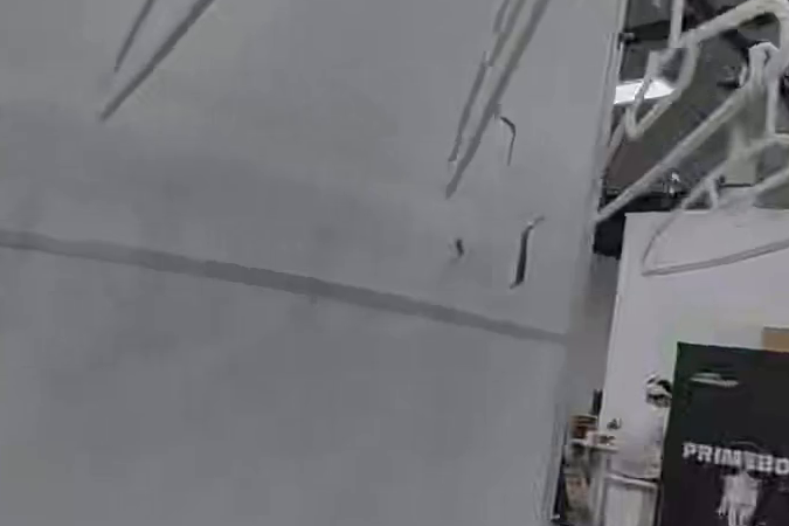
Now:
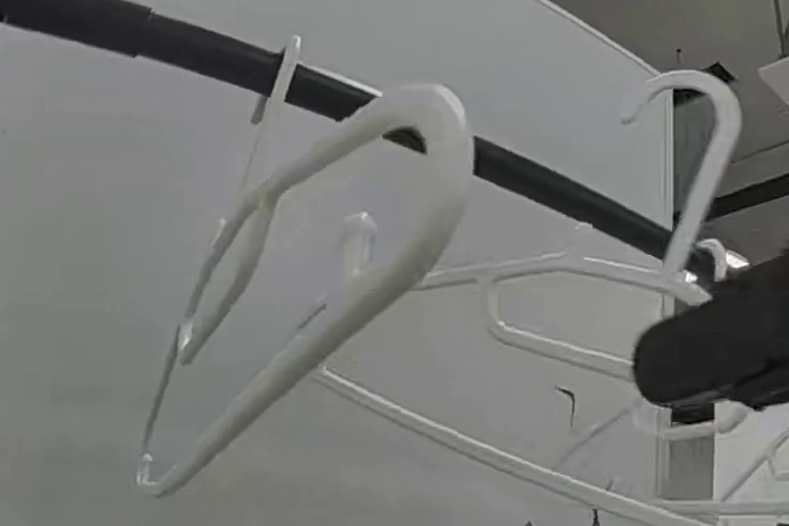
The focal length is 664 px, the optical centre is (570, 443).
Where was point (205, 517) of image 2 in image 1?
[146, 198]
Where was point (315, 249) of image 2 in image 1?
out of view
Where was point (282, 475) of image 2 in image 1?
[226, 165]
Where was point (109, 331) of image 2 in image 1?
[73, 13]
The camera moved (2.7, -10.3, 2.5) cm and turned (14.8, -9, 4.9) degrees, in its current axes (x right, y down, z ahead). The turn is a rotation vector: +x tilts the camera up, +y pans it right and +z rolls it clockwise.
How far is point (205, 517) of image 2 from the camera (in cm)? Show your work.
Same point in image 1: (146, 198)
Lens distortion: too large to triangulate
Depth ~ 48.6 cm
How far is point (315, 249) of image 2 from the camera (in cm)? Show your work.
Same point in image 1: out of view, so can't triangulate
Depth ~ 57.5 cm
